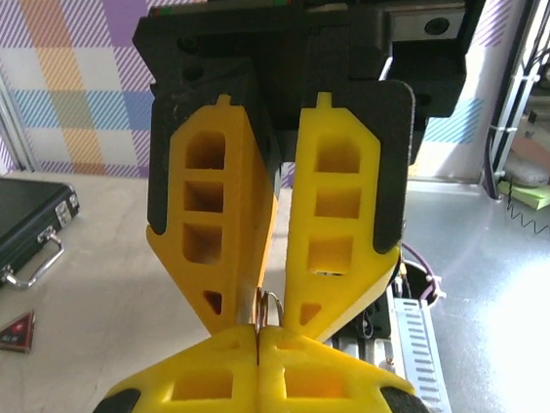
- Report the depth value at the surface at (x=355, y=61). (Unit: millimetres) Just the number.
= 96
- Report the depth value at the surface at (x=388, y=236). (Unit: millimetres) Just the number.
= 90
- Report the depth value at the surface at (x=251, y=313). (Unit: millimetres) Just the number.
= 108
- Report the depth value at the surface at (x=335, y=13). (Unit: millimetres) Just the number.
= 99
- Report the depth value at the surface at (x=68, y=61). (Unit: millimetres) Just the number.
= 763
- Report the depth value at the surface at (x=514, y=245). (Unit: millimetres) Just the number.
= 606
